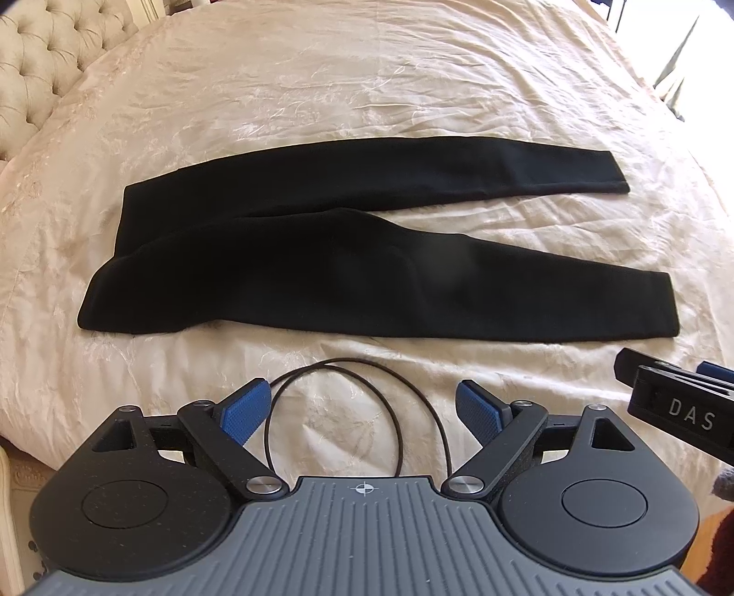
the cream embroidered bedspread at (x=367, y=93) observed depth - 21.0 in
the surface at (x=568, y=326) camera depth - 13.6 in
